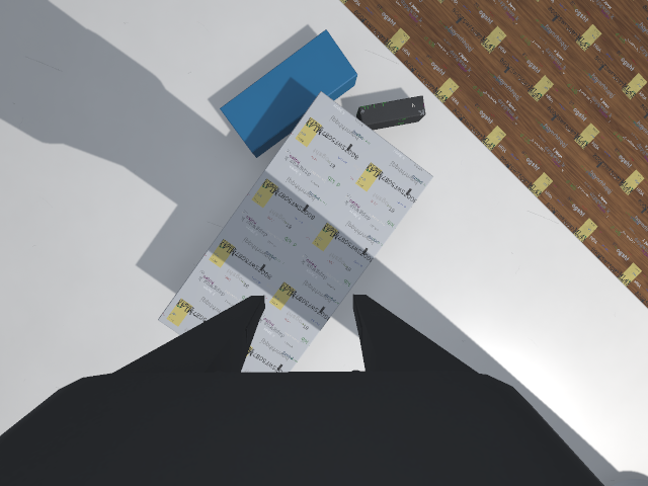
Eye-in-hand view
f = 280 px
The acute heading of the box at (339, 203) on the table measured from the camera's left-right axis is 54 deg.
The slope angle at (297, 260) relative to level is 0 deg.
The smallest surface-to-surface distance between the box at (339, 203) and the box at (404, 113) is 0.4 inches.
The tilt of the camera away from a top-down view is 3 deg.
